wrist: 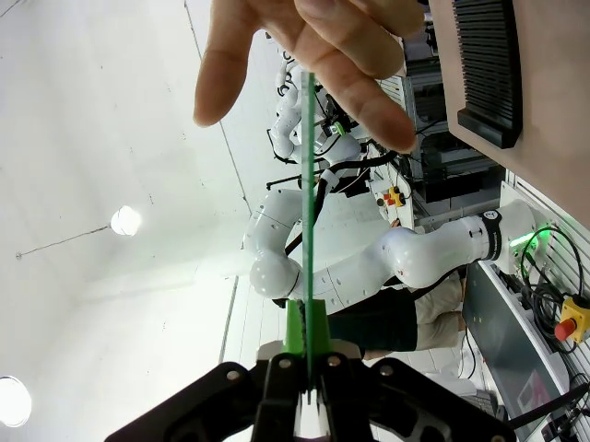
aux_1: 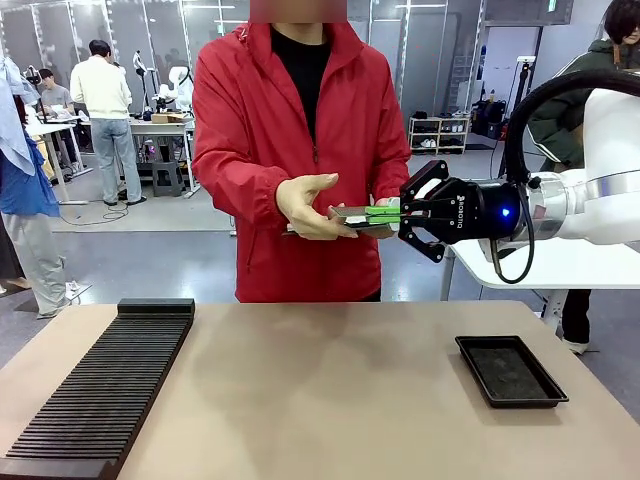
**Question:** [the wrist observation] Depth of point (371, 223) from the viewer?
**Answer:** 14.9 feet

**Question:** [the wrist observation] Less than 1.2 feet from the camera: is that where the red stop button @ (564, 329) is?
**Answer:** no

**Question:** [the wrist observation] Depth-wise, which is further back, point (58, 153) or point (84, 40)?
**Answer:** point (58, 153)

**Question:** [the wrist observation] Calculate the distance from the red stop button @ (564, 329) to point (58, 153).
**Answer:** 19.3 feet

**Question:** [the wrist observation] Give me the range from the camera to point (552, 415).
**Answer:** 1.8 feet

